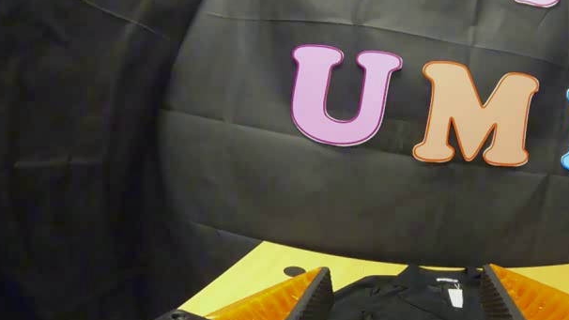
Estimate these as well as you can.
Tell me the distance from the viewpoint to the yellow table at (x=251, y=274). Use centimeters. Digits only. -> 62.5
Report the depth value at the surface at (x=173, y=89). Use centimeters. Digits only. -> 93.7
What depth does the camera see the surface at (x=518, y=11) at, in centimeters? Digits only. -> 53.3
Can you tell how far the surface at (x=364, y=252) is from the camera, in centimeters? Digits only. -> 79.0
